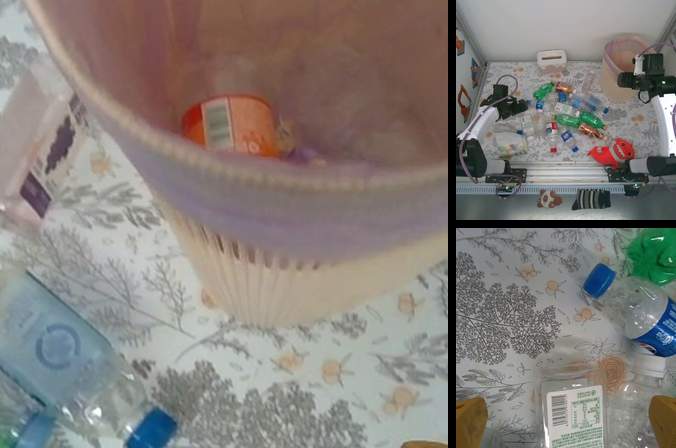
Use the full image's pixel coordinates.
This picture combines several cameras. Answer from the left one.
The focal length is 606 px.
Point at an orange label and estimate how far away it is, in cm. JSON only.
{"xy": [229, 123], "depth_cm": 35.1}
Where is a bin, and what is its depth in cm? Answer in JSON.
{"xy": [287, 289], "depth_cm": 26.2}
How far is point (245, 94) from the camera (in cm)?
36.0
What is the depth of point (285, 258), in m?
0.20
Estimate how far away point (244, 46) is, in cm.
43.7
